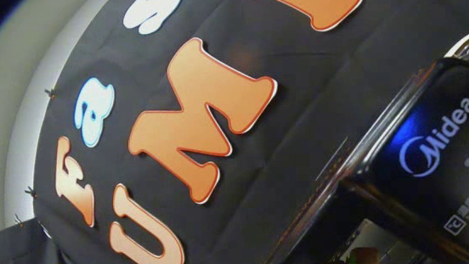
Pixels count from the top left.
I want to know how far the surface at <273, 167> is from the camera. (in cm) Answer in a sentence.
The surface at <273, 167> sits 58 centimeters from the camera.
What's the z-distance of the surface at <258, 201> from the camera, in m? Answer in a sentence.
The distance between the lens and the surface at <258, 201> is 0.59 meters.
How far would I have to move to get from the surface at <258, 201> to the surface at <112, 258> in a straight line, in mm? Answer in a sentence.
Between the surface at <258, 201> and the surface at <112, 258>, the distance is 653 millimeters.
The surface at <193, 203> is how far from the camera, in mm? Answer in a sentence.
Seen from the camera, the surface at <193, 203> lies at a depth of 669 millimeters.
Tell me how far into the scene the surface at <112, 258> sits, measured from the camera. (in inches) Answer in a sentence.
The surface at <112, 258> appears at a camera distance of 33 inches.
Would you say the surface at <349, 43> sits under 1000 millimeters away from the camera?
Yes.
